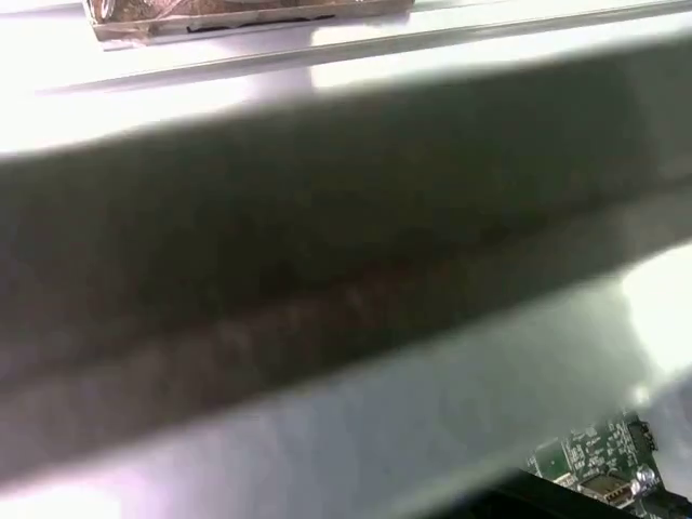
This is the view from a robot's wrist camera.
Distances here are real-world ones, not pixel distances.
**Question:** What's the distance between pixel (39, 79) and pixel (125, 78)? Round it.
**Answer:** 3 centimetres

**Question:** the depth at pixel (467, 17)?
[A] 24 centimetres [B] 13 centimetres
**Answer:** [A] 24 centimetres

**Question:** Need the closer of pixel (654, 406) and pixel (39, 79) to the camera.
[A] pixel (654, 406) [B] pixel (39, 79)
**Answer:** [B] pixel (39, 79)

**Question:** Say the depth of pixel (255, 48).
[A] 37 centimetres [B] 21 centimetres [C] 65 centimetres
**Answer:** [B] 21 centimetres

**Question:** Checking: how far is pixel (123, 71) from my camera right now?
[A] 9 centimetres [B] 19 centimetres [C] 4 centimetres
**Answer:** [B] 19 centimetres

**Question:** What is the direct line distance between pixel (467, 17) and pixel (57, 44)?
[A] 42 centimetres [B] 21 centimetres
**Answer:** [B] 21 centimetres

